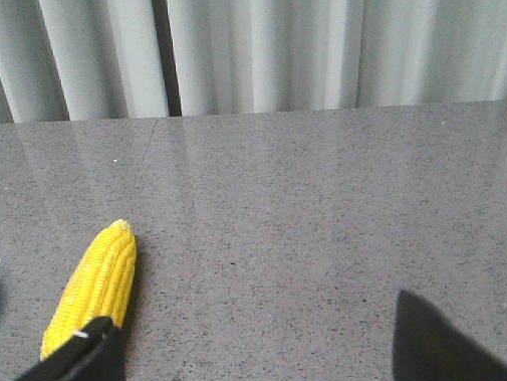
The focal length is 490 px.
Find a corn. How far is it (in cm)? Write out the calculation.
Position in the image: (97, 290)
Edge pixels: (69, 283), (126, 310)
Apparent span = √((126 − 69)² + (310 − 283)²) = 63 px
Actual span ≈ 4.9 cm
Depth = focal length × actual span / apparent span = 490 × 4.9 / 63 = 38.1 cm
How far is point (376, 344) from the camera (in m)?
0.38
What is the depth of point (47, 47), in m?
0.74
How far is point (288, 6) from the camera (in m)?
0.70
